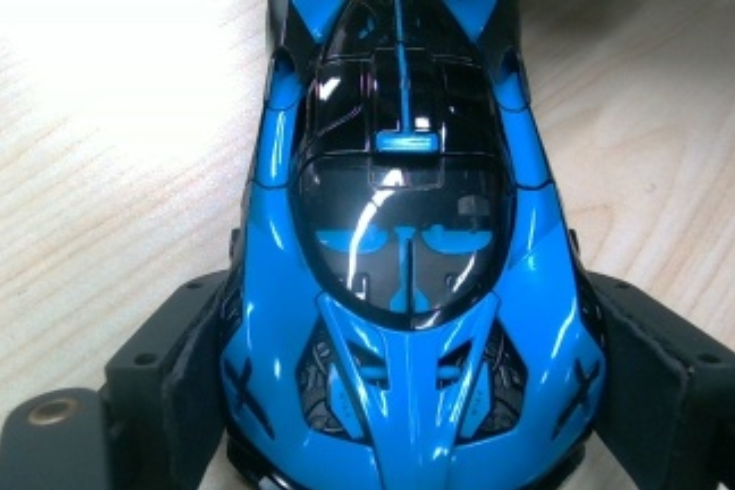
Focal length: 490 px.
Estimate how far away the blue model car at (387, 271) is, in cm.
7.9
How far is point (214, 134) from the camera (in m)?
0.14
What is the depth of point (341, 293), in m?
0.07
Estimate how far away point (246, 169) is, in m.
0.14
